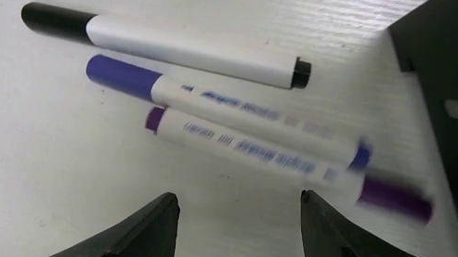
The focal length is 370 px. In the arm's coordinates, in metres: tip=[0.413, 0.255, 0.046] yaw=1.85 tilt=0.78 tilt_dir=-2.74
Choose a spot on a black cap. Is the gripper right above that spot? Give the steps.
Black cap: at (67, 23)
Where the gripper would land: (243, 192)
Gap right in the picture ≈ -0.071 m
Gap up in the picture ≈ 0.073 m
Picture right, in the arm's axes = (cos(yaw), sin(yaw)) = (cos(1.85), sin(1.85)) = (-0.276, 0.961)
Picture up, in the arm's axes = (-sin(yaw), cos(yaw)) = (-0.961, -0.276)
Move = gap right × picture right + gap up × picture up = -0.071 × (-0.276, 0.961) + 0.073 × (-0.961, -0.276) = (-0.051, -0.088) m
New position = tip + move = (0.413, 0.255) + (-0.051, -0.088) = (0.362, 0.167) m
Distance to move = √((-0.051)² + (-0.088)²) = 0.102 m
Lined up (within 0.02 m)? 0.102 ≥ 0.02, so no
